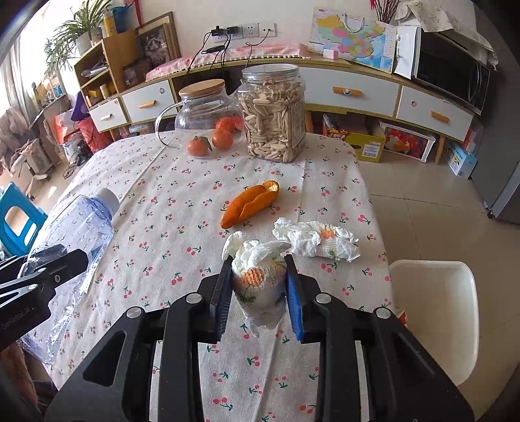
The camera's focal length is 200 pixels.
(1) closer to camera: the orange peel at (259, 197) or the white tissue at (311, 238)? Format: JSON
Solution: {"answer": "white tissue"}
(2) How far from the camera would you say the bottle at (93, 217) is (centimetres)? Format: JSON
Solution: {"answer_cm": 14.0}
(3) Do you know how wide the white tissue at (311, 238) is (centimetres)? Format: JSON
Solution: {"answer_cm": 3.7}
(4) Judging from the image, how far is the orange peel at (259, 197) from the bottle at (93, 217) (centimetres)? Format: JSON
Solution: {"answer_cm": 18.8}
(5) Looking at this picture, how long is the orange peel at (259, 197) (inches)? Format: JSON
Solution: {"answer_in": 3.4}
